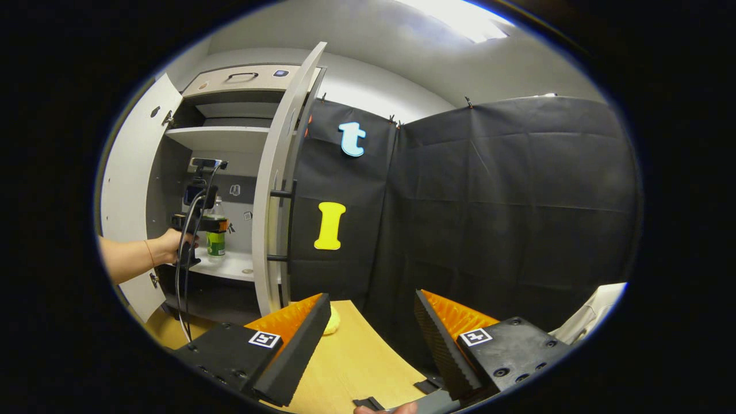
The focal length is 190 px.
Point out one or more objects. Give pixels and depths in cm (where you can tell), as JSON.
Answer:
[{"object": "pale yellow coaster", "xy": [333, 325], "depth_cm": 56.6}, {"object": "dark handle", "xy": [291, 224]}, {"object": "wooden table", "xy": [356, 368]}, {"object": "cable", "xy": [177, 279]}]

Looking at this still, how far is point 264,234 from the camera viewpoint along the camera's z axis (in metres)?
0.19

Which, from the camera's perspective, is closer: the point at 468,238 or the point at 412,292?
the point at 468,238

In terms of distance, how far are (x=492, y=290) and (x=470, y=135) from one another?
2.902 feet

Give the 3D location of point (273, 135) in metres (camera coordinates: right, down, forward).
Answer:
(-0.116, -0.105, 0.185)

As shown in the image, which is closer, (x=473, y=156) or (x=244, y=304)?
(x=244, y=304)

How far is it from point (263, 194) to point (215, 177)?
653mm

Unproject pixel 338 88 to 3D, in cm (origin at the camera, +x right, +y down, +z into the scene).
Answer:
(-23.2, -109.2, 111.6)

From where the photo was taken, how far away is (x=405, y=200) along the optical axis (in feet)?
3.71

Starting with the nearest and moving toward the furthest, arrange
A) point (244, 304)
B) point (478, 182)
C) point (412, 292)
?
point (244, 304) → point (478, 182) → point (412, 292)

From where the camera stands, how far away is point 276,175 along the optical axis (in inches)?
9.95

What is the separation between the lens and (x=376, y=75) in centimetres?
133.2

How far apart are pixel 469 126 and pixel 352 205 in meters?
0.89

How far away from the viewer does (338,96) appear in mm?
1112

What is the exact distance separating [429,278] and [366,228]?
53.9 centimetres

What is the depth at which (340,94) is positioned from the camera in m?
1.12

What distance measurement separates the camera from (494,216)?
2.216 feet

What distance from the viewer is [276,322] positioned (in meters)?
0.09
